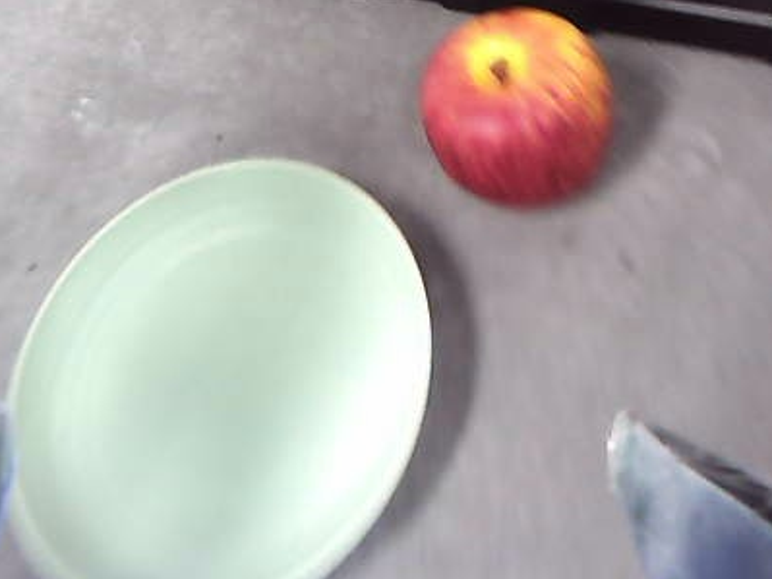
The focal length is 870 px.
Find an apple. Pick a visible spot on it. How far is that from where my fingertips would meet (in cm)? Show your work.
Where the fingertips would meet: at (318, 436), depth ~ 13.4 cm
Apple: at (517, 101), depth ~ 31.4 cm
Forward = object depth - fingertip depth = 31.4 - 13.4 = 18.0 cm
Right of the fingertips ~ 7.1 cm
Down from the fingertips ~ -8.6 cm
Distance = sqrt(forward**2 + right**2 + down**2) = sqrt(18.0**2 + 7.1**2 + (-8.6)**2) = 21.2 cm
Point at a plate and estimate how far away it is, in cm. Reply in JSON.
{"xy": [223, 390], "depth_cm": 38.6}
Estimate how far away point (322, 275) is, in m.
0.392
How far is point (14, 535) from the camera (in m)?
0.395
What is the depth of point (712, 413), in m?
0.304
